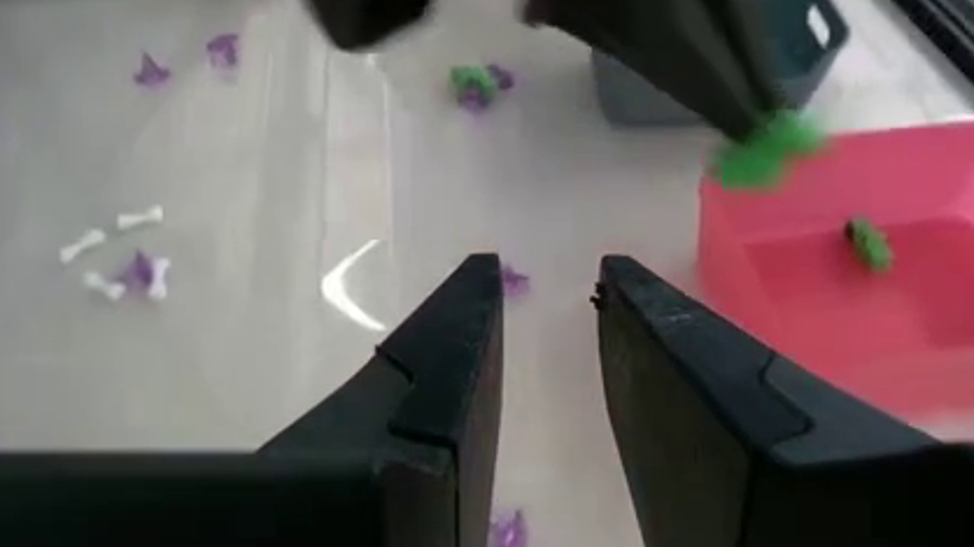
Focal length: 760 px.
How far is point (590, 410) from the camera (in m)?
0.347
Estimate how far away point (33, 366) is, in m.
0.363
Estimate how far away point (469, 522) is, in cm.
6.9
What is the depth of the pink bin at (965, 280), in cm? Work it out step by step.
Actual size ~ 14.0 cm
Edge pixels: (935, 123), (967, 410)
Size in pixels = sqrt((967 - 935)**2 + (410 - 123)**2) = 289 px
Distance = focal length * actual size / size in pixels = 760 * 14.0 / 289 = 36.8 cm
